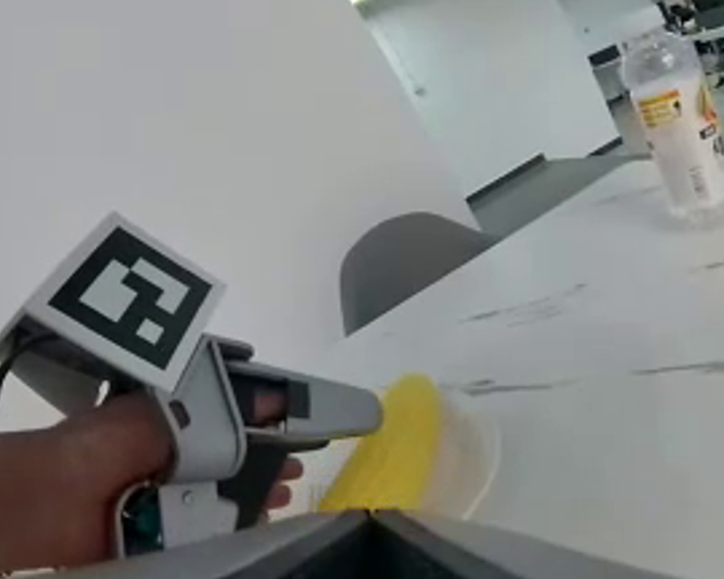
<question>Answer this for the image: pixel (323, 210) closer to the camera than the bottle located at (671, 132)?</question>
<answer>no</answer>
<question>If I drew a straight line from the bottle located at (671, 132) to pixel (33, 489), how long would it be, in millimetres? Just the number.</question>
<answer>460</answer>
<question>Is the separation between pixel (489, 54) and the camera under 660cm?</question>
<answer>yes</answer>
